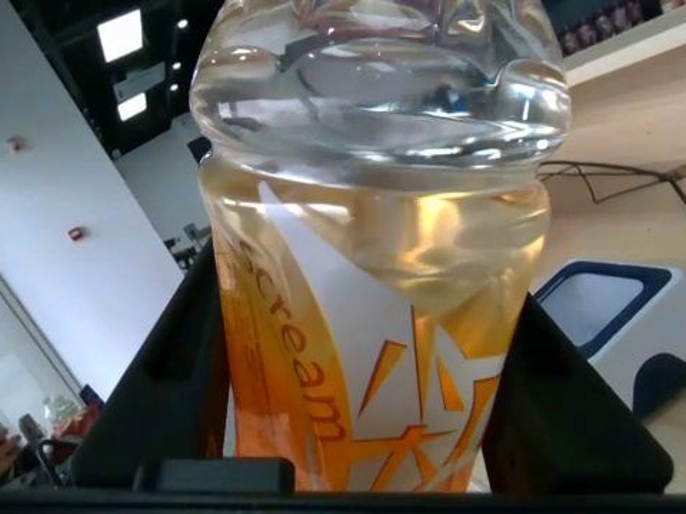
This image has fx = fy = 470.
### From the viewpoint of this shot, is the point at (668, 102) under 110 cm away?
yes

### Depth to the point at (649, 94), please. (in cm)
Roughly 64.0 cm from the viewpoint.

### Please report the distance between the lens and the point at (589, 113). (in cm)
72.8 cm from the camera.

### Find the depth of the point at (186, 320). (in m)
About 0.092 m from the camera.

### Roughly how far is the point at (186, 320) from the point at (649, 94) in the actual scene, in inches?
Looks like 28.8 in.

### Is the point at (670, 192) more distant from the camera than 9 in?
yes

